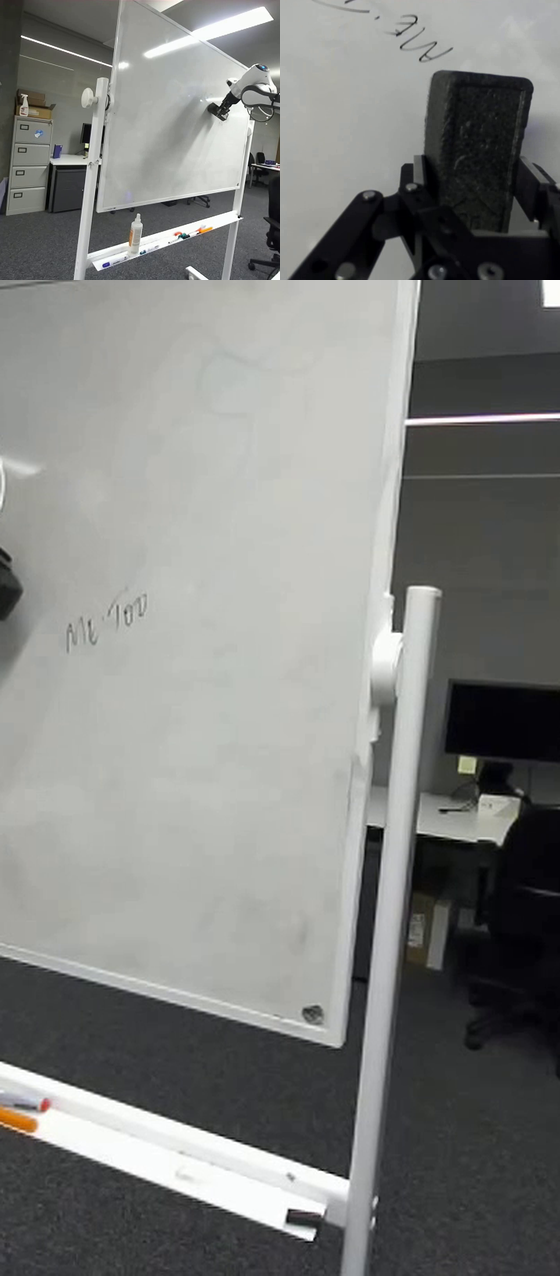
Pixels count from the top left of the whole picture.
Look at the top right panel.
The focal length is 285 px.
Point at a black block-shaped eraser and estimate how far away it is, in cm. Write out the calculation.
Pixel: (482, 127)
Edge pixels: (424, 143), (518, 156)
Apparent size = √((518 - 424)² + (156 - 143)²) = 95 px
True size ≈ 5.0 cm
Depth = focal length · true size / apparent size = 285 · 5.0 / 95 = 15.0 cm
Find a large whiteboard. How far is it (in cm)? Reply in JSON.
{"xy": [285, 115], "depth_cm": 18.9}
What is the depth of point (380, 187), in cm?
19.9
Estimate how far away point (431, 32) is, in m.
0.25
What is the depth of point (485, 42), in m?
0.27
